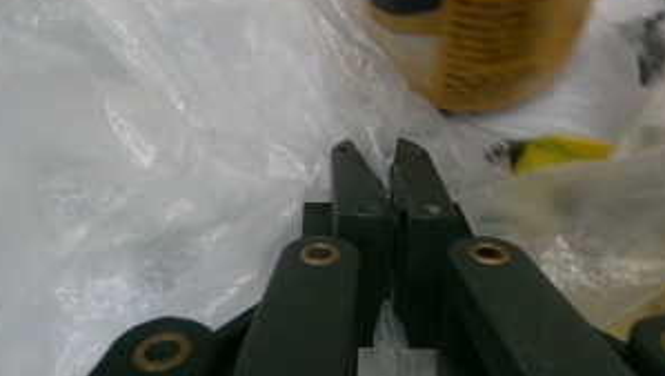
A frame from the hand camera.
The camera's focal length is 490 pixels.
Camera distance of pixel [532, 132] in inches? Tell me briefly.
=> The depth at pixel [532, 132] is 3.9 inches.
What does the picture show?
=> A dark gripper with brass-coloured rings at its joints points into crumpled translucent plastic, with a blurry orange-brown object at the top and a small yellow patch on the right.
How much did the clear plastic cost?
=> I can't tell the plastic's price from the photo.
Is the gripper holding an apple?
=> No, there is no apple in the gripper.
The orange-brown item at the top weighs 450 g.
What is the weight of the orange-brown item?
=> The orange-brown item weighs 450 g.
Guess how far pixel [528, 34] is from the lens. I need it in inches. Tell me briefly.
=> The depth of pixel [528, 34] is 4.0 inches.
